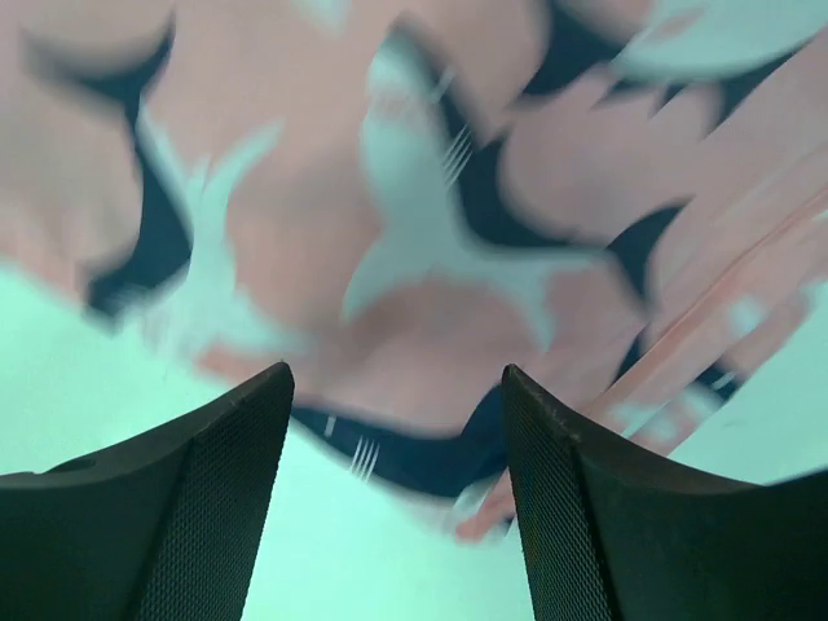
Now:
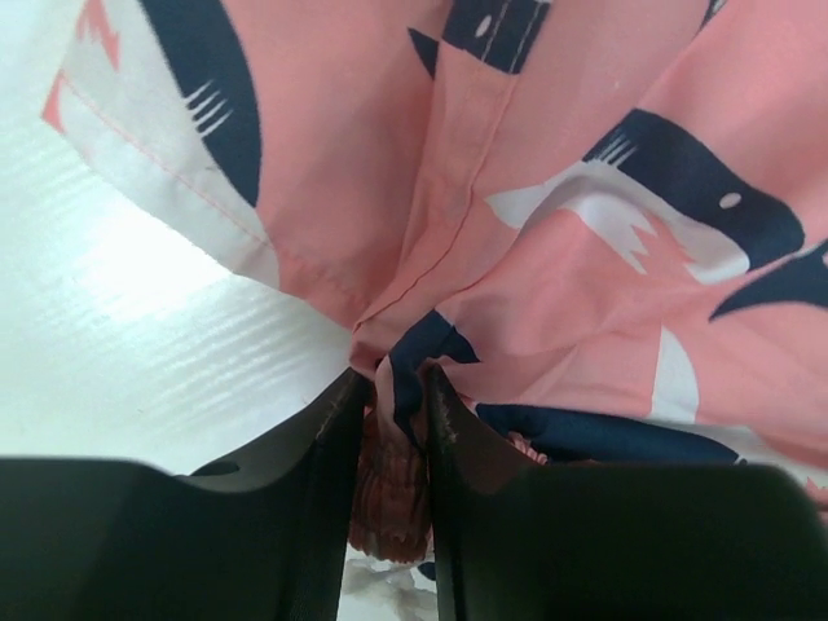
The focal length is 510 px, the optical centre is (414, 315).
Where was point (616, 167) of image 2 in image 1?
out of view
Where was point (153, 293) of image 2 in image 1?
out of view
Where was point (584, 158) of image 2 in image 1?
out of view
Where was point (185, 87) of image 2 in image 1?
out of view
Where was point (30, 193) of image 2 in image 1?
out of view
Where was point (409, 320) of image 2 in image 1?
out of view
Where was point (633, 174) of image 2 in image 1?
out of view
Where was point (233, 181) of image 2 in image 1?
out of view
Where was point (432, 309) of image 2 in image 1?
out of view
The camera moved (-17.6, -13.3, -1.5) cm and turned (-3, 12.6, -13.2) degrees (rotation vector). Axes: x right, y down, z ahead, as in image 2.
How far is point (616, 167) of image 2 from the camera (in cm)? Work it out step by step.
Match in image 1: out of view, so can't triangulate
Depth by eye ≈ 13.5 cm
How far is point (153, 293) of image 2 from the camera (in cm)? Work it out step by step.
Match in image 1: out of view, so can't triangulate
Depth by eye ≈ 14.5 cm
